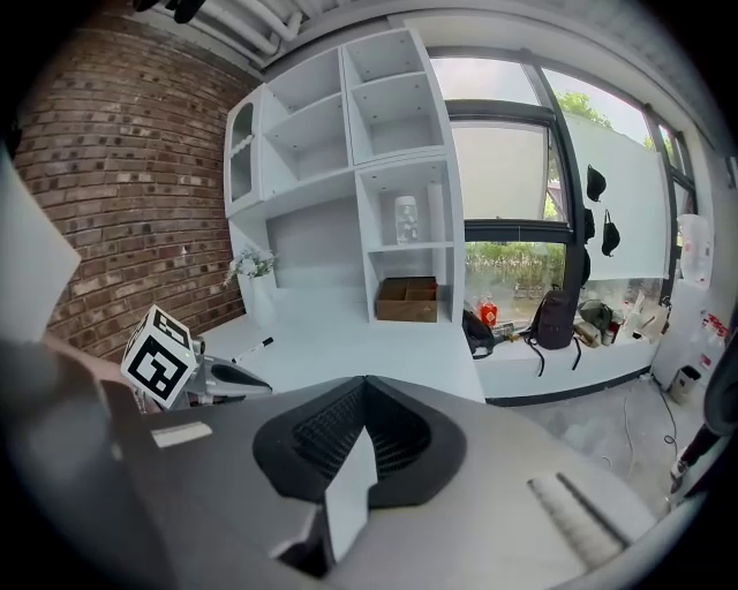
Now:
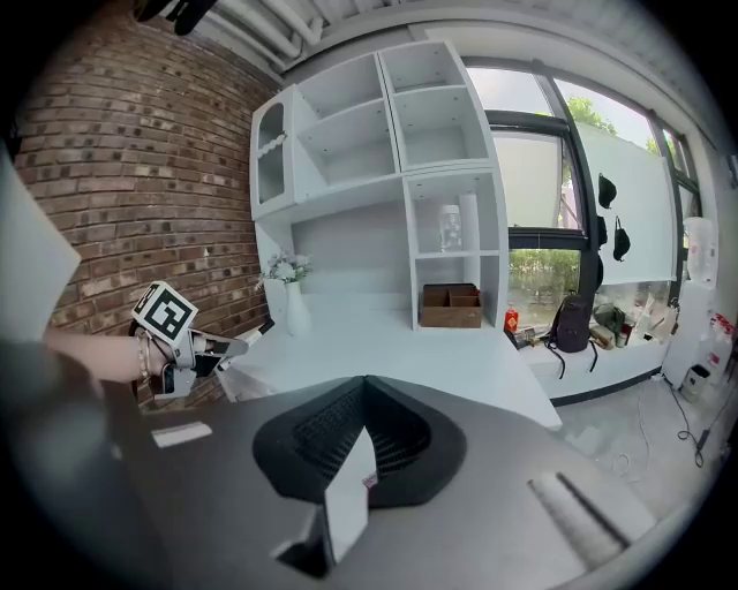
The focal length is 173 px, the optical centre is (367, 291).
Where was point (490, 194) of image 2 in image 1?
[447, 183]
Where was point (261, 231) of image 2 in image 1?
[234, 227]
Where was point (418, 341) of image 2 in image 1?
[374, 335]
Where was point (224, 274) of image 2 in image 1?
[201, 270]
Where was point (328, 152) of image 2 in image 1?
[297, 148]
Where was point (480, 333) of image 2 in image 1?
[436, 327]
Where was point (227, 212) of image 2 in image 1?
[204, 211]
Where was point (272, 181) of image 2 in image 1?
[245, 179]
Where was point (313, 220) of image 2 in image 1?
[286, 215]
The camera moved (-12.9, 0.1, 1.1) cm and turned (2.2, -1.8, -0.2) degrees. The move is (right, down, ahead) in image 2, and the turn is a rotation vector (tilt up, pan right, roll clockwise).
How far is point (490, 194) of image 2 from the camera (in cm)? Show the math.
Same point in image 1: (447, 183)
Lens distortion: too large to triangulate
Estimated depth ≈ 42.5 cm
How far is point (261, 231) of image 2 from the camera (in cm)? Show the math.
Same point in image 1: (234, 227)
Lens distortion: too large to triangulate
Estimated depth ≈ 74.9 cm
